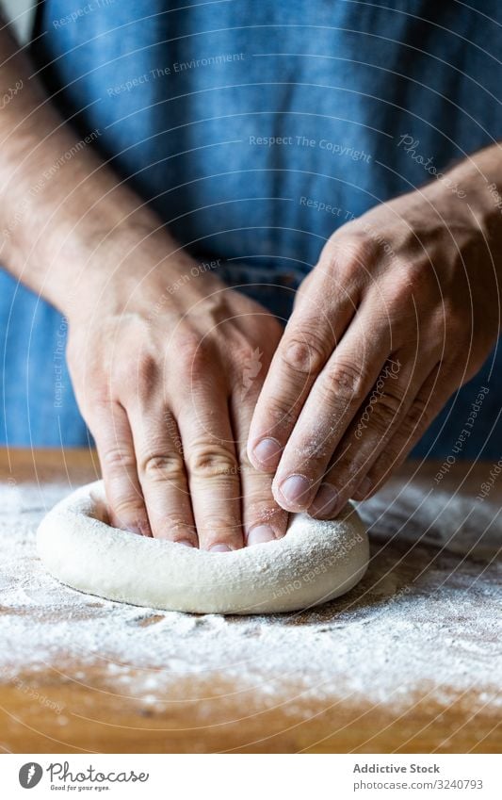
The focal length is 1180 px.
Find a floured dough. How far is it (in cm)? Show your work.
Location: (202, 571)
Opposite edges: (40, 551), (363, 574)
Apparent span = √((363 - 40)² + (574 - 551)²) = 324 px
True span ≈ 18.5 cm
Depth = focal length · true span / apparent span = 1180 · 18.5 / 324 = 67.4 cm
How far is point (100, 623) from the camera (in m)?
0.65
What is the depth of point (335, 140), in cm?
85.2
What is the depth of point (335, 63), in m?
0.84
